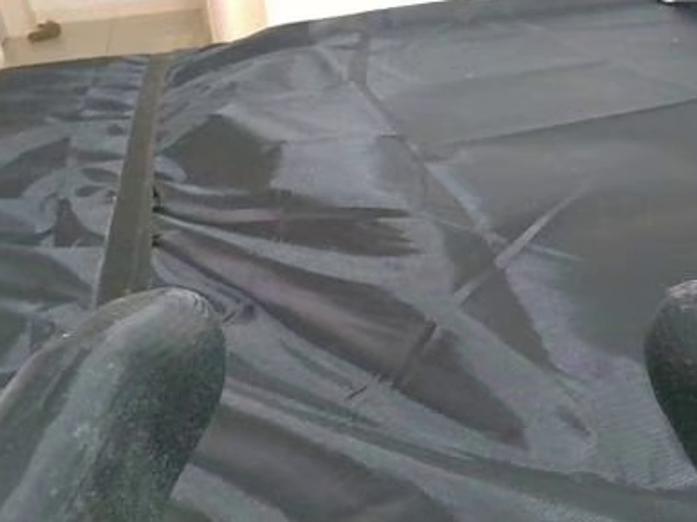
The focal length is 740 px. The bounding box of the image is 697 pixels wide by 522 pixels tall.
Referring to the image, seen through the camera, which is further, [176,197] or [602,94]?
[602,94]

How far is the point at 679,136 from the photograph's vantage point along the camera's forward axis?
0.403 metres

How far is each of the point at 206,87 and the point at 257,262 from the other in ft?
0.808

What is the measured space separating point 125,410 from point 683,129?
41.0 cm

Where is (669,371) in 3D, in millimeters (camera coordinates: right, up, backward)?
(42, -15, -95)

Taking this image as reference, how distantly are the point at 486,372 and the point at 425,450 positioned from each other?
0.040 metres

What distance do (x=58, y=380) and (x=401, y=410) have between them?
0.157 meters

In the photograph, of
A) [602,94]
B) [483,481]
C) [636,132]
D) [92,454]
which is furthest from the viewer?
[602,94]

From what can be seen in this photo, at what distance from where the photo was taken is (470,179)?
0.361m

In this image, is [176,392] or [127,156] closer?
[176,392]

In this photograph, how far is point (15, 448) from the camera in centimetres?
6.2

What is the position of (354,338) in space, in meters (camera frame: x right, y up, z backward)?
(0.002, -0.027, -0.250)

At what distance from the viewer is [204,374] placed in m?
0.092

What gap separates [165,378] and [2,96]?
48.2 cm

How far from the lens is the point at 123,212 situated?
0.342 meters

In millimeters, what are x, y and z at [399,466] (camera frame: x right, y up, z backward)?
(14, -56, -197)

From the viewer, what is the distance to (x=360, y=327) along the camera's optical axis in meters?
0.255

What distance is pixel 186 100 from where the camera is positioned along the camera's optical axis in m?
0.483

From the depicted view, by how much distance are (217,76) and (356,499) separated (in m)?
0.396

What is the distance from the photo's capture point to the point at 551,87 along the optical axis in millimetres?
486

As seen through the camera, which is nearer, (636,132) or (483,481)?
(483,481)

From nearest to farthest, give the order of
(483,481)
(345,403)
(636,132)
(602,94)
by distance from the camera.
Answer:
1. (483,481)
2. (345,403)
3. (636,132)
4. (602,94)

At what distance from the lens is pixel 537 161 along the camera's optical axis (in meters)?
0.377
